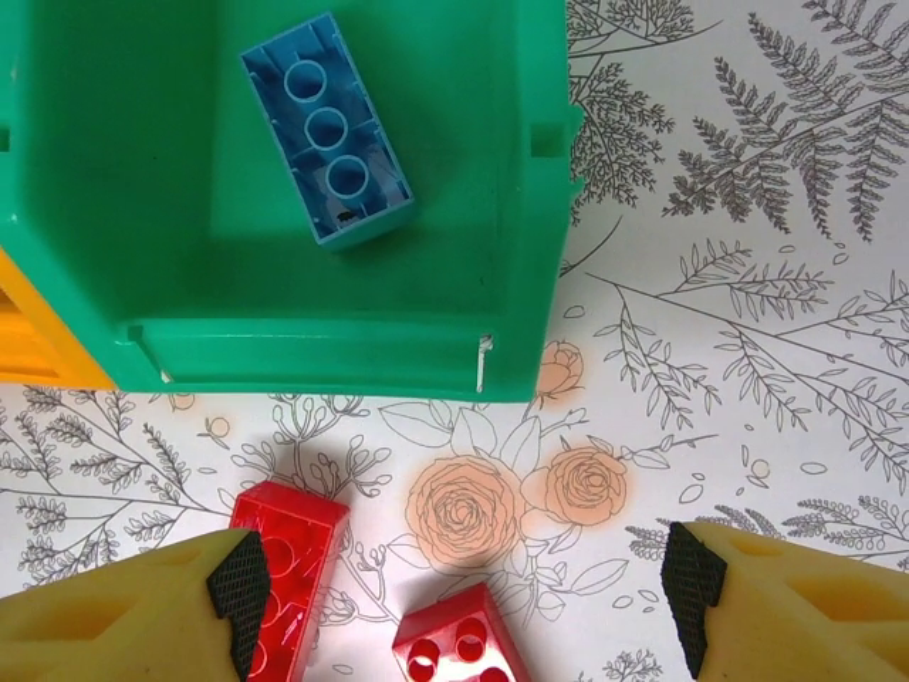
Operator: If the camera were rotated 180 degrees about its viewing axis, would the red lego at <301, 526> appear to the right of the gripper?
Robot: Yes
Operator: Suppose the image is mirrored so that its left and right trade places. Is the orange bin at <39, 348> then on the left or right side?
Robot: Right
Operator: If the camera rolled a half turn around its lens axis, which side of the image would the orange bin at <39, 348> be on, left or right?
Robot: Right
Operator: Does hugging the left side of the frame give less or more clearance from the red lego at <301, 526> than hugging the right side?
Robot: Less
